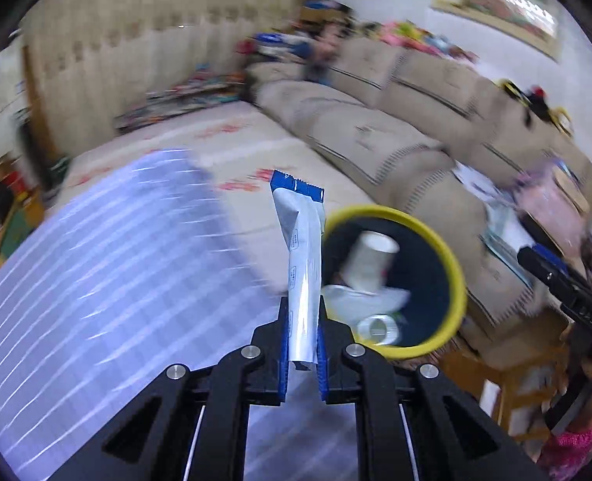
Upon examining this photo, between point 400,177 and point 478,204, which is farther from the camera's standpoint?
point 400,177

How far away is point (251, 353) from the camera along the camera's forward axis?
74mm

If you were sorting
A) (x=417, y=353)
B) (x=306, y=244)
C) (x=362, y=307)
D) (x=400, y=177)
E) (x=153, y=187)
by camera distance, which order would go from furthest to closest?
1. (x=400, y=177)
2. (x=362, y=307)
3. (x=153, y=187)
4. (x=417, y=353)
5. (x=306, y=244)

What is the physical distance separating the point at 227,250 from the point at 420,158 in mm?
996

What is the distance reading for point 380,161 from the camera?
3.113 feet

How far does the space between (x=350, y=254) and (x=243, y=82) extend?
7.583 feet

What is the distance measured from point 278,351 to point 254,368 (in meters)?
0.012

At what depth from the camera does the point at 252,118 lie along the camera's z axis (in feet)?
5.556

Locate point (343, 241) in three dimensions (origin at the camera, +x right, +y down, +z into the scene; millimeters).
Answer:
(71, 1, 350)

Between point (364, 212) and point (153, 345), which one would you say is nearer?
point (153, 345)

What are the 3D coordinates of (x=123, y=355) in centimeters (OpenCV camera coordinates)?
(-14.2, 9.3, 14.2)

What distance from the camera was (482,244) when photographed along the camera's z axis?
644 millimetres

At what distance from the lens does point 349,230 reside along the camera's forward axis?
346 mm

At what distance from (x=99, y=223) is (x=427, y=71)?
1.714 m

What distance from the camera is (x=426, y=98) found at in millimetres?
1117

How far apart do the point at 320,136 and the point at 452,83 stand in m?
0.901

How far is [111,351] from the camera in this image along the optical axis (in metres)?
0.140

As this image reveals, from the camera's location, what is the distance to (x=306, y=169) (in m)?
1.238

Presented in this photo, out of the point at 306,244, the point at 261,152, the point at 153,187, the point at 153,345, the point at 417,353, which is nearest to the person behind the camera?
the point at 306,244

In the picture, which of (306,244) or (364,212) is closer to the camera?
(306,244)

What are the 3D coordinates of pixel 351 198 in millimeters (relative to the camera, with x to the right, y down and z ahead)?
(261, -200, 1098)

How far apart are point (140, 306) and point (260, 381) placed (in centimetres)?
16.5

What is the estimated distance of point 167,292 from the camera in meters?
0.184
